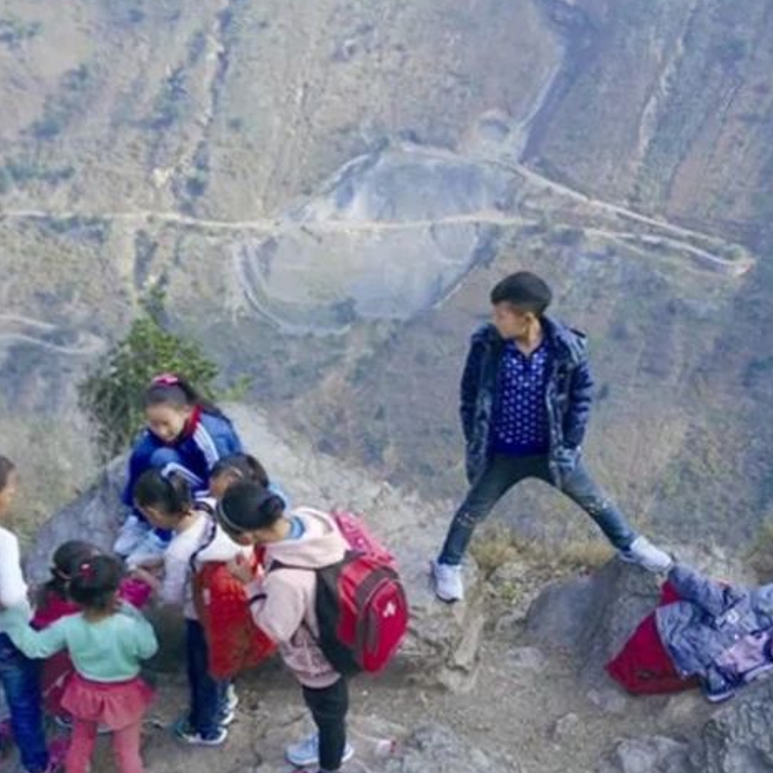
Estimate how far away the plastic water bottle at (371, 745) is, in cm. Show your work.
Opposite edges: (347, 744), (397, 744)
Real size ~ 20.8 cm
Size in pixels = 397 - 347 = 50 px
Focal length ~ 1200 px
Distance from the camera = focal length * real size / size in pixels = 1200 * 20.8 / 50 = 499.2 cm
